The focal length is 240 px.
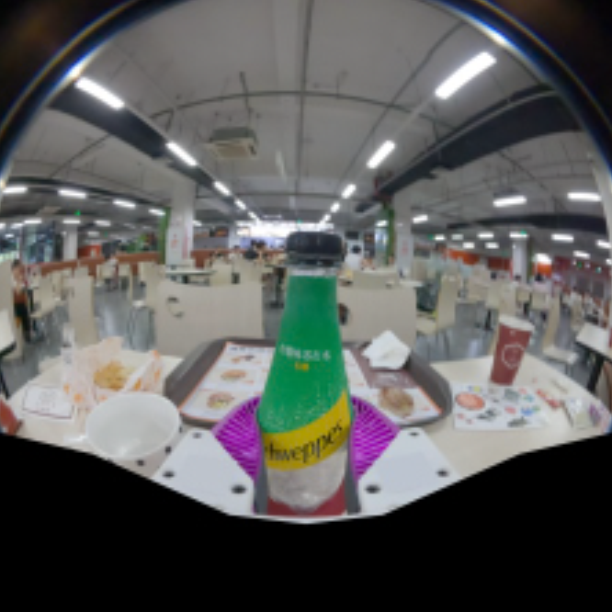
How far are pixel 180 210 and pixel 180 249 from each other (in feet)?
3.888

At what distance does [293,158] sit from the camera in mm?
5032

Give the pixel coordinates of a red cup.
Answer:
(511, 351)

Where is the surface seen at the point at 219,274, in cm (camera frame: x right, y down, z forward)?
(-129.9, -47.3, 342.4)

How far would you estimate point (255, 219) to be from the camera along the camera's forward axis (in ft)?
23.537

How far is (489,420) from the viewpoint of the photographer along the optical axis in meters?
0.243

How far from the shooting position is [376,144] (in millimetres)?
4060

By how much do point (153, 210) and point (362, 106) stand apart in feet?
22.115

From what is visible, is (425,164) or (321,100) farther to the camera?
(425,164)

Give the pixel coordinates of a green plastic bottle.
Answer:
(310, 370)

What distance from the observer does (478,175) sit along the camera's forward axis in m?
4.144

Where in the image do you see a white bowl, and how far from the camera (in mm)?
[130,423], 159 mm

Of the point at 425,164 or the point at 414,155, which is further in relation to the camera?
the point at 414,155

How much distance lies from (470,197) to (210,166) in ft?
24.152

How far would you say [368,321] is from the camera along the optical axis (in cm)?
75.3

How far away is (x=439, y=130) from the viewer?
3.004 metres

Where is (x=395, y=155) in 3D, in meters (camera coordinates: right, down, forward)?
(2.081, -3.498, 4.516)

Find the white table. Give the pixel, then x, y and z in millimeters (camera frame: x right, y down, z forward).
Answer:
(467, 439), at (207, 173, 218)

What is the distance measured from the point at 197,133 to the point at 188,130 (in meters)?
0.215

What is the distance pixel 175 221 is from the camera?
19.989 feet

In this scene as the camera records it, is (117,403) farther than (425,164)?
No
